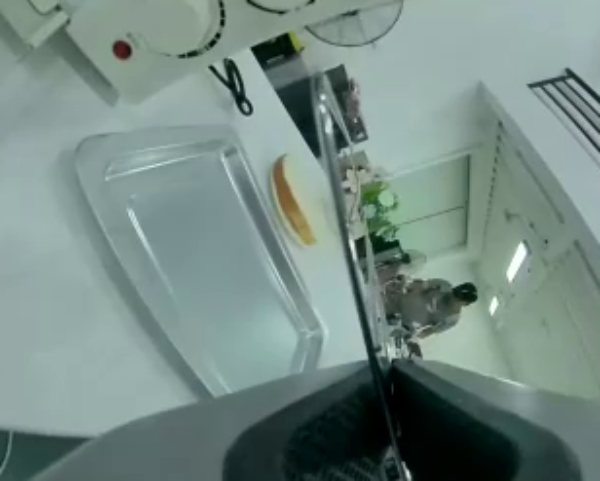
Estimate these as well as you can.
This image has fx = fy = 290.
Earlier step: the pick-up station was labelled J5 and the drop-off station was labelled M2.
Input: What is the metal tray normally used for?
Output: It is normally used for holding, carrying or baking food.
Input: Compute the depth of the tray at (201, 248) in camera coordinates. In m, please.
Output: 0.26 m
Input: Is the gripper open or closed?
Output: It can't be clearly seen.
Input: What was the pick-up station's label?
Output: The pick-up station was labelled J5.
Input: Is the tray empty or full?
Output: Empty.
